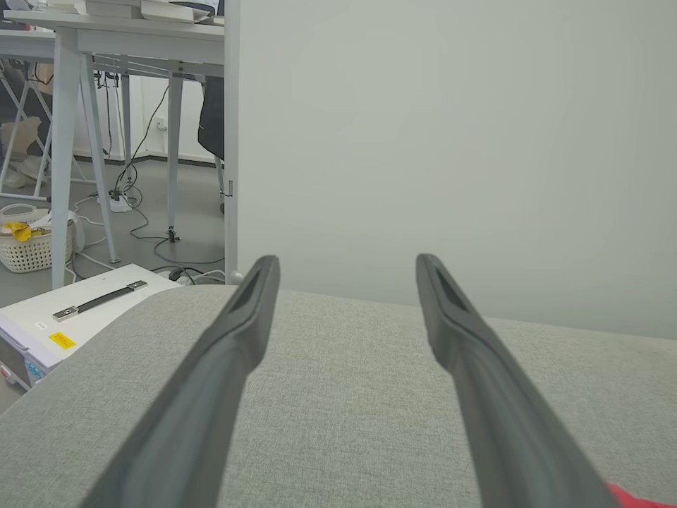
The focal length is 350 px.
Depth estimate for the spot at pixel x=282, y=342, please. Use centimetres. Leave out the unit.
37.9
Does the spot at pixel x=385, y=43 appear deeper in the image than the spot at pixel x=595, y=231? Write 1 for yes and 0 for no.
0
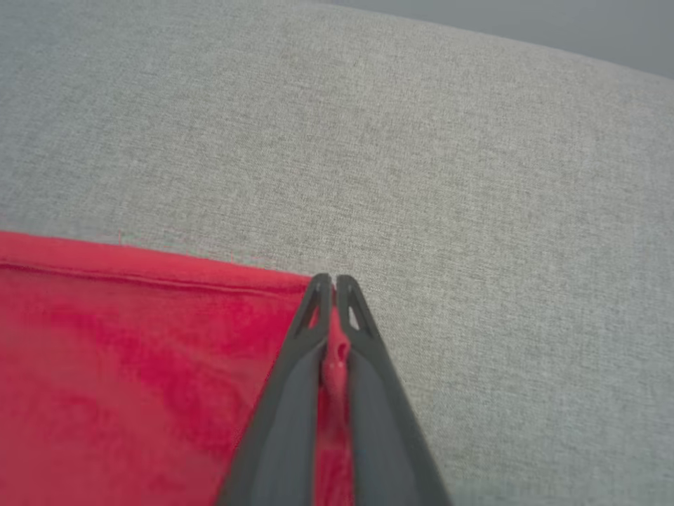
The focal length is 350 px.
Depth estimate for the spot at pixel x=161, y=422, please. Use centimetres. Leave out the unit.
12.3
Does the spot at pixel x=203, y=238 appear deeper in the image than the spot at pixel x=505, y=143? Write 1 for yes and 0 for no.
0
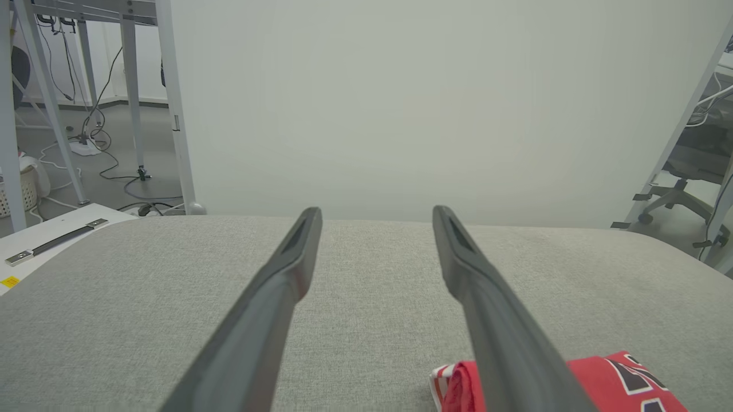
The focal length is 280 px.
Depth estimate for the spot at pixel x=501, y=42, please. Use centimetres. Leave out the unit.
50.7
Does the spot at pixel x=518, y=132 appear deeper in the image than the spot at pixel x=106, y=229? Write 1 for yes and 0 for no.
1
